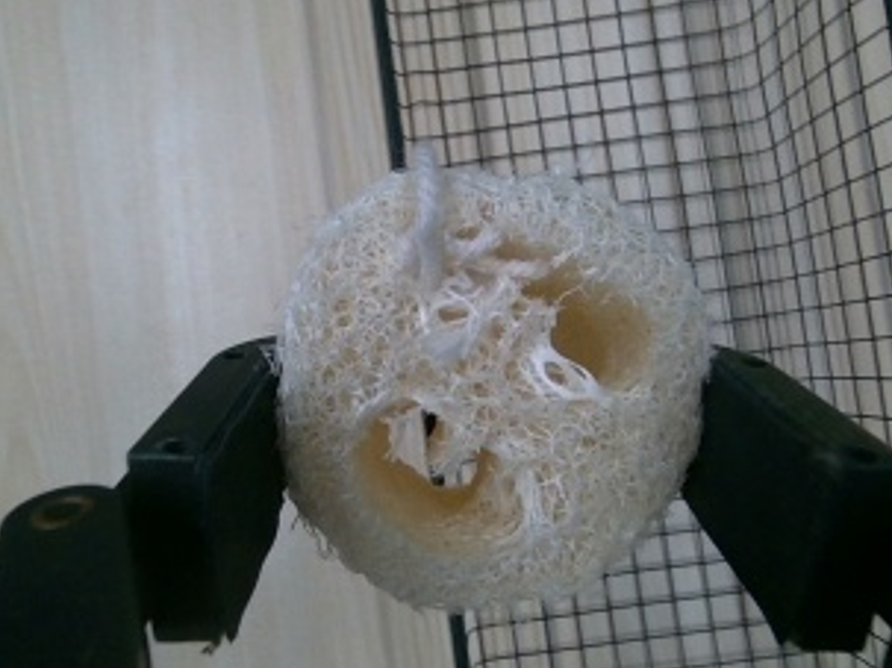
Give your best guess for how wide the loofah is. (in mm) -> 50 mm
